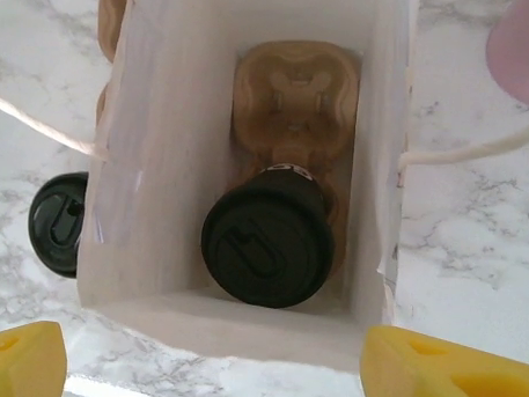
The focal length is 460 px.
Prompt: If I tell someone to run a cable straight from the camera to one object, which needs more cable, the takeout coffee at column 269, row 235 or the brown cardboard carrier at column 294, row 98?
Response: the brown cardboard carrier

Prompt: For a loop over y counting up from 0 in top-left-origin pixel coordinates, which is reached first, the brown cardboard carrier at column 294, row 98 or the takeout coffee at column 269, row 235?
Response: the brown cardboard carrier

